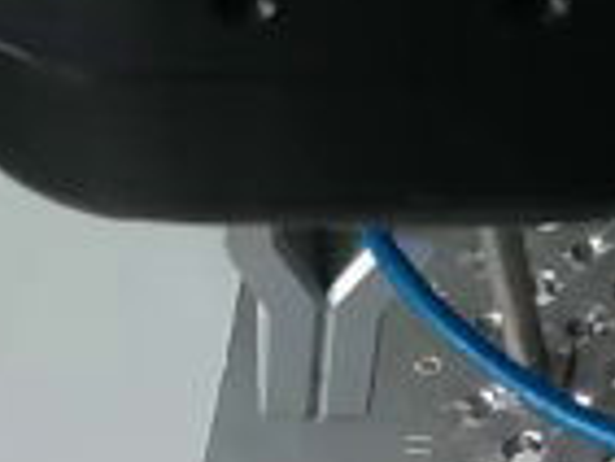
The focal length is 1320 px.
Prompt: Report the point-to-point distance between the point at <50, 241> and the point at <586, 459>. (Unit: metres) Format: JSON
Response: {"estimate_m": 0.915}

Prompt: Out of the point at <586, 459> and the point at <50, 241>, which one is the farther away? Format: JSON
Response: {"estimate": "point at <50, 241>"}

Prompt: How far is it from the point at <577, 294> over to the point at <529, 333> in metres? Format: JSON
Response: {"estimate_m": 0.031}

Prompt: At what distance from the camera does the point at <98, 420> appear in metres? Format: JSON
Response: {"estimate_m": 1.030}

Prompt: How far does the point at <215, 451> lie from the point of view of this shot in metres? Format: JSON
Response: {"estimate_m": 0.301}

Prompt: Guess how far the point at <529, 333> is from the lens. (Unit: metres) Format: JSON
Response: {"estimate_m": 0.275}

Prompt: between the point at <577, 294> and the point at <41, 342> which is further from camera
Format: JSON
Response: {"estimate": "point at <41, 342>"}

